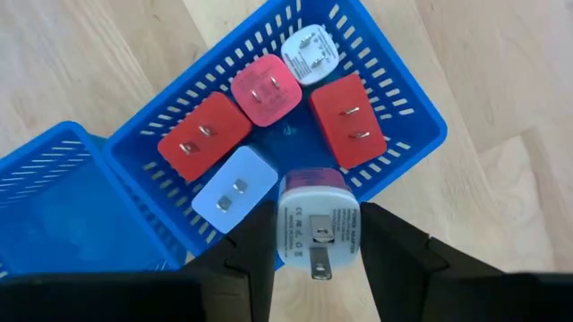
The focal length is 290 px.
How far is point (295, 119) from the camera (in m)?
0.20
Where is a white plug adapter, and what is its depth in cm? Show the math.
Pixel: (309, 52)
Endpoints: (295, 32), (325, 76)
Size in pixels = √((325 − 295)² + (76 − 32)²) = 53 px
Real size ≈ 3.0 cm
Depth = focal length × real size ÷ size in pixels = 290 × 3.0 ÷ 53 = 16.4 cm
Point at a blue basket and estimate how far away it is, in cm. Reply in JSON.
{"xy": [291, 143], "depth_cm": 20.8}
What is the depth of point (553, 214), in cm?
22.0
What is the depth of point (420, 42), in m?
0.20
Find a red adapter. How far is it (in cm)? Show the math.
Pixel: (213, 129)
Endpoints: (172, 166), (236, 107)
Size in pixels = √((236 − 172)² + (166 − 107)²) = 87 px
Real size ≈ 4.6 cm
Depth = focal length × real size ÷ size in pixels = 290 × 4.6 ÷ 87 = 15.3 cm
